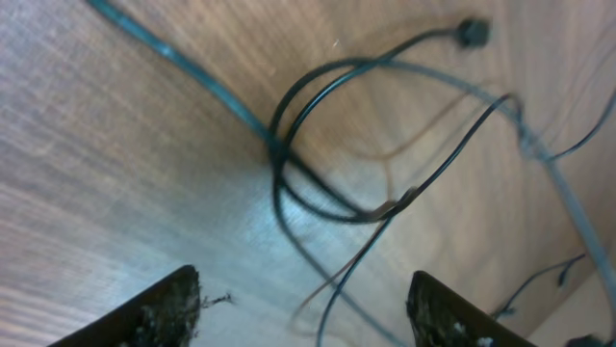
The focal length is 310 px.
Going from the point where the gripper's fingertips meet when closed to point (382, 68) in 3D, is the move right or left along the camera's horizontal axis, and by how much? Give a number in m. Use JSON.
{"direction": "right", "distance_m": 0.040}

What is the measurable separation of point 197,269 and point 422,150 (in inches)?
6.19

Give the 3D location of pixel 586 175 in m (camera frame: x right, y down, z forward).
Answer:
(0.352, 0.002, 0.391)

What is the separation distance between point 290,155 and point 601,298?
3.003 ft

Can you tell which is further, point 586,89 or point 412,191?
point 586,89

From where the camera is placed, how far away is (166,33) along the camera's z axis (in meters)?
0.110

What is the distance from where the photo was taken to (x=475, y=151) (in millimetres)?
242

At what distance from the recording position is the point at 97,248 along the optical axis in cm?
13.5

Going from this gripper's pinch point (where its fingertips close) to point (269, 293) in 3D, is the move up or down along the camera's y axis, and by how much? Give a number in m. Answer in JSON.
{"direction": "down", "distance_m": 0.044}

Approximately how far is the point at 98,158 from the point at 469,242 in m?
0.322

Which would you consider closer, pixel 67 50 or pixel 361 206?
pixel 67 50

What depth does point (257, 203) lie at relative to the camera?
0.165 meters

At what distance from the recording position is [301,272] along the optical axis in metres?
0.209

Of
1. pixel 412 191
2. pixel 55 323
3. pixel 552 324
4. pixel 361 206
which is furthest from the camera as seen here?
pixel 552 324

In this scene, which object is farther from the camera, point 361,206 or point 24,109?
point 361,206

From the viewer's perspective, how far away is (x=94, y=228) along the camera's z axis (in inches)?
5.14

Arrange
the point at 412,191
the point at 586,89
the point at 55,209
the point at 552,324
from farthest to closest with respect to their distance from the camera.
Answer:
1. the point at 552,324
2. the point at 586,89
3. the point at 412,191
4. the point at 55,209

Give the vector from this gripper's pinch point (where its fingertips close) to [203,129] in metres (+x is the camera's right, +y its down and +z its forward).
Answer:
(-0.044, -0.053, 0.038)

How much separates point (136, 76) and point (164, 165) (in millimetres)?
37

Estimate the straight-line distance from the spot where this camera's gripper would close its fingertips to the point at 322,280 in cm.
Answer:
13.8

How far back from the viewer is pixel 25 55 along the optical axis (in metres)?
0.096

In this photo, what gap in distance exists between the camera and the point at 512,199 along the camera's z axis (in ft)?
1.041

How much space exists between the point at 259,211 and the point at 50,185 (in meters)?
0.089

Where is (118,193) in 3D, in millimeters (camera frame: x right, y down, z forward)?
(-78, 8, 128)

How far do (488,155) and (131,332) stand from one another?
27.1cm

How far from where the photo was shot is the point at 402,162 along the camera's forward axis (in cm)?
20.6

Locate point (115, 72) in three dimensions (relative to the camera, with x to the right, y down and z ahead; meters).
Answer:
(-0.068, -0.036, 0.108)
